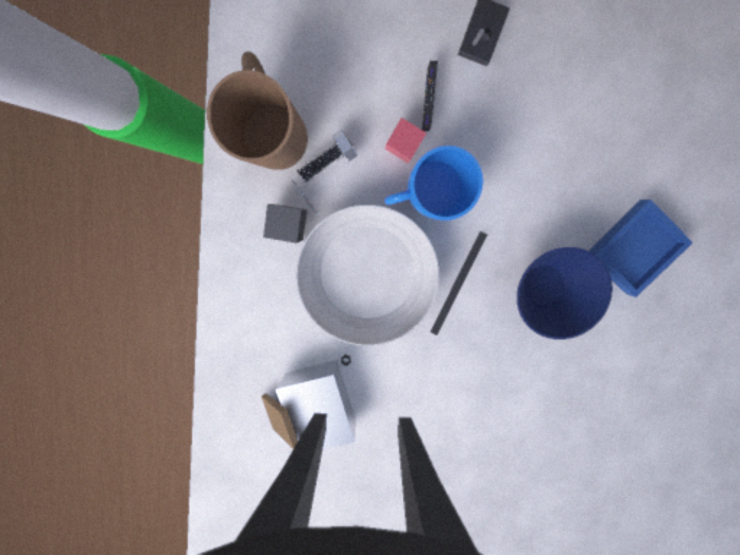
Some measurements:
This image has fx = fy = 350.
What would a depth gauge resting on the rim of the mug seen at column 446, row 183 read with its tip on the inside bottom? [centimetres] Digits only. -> 6.4
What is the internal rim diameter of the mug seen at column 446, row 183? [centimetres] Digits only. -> 7.0
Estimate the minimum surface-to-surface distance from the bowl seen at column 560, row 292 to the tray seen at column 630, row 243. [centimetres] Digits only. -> 2.8
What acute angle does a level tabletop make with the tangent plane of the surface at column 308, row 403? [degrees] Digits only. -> 0
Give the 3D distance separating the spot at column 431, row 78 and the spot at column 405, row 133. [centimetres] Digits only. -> 6.8
